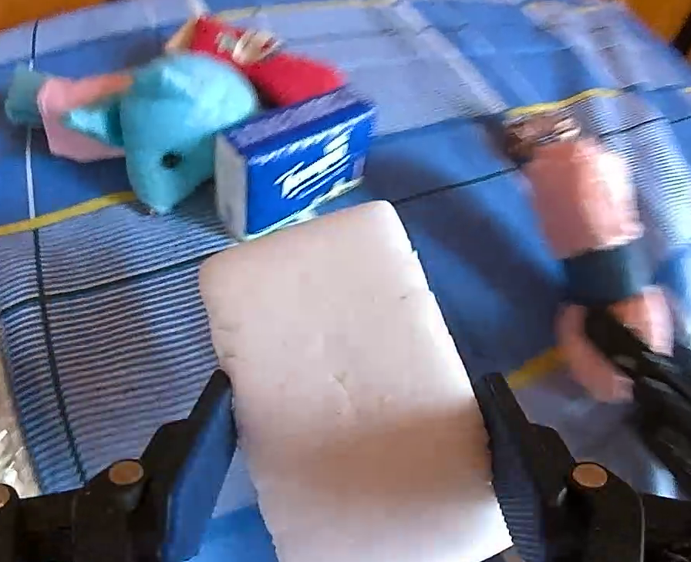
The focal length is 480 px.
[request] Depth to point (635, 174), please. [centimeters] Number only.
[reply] 29.6
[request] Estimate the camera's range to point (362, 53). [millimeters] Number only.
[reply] 316
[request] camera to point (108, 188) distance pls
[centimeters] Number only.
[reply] 21.7
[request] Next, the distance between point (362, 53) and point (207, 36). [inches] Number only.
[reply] 4.8
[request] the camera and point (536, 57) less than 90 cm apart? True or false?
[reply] true
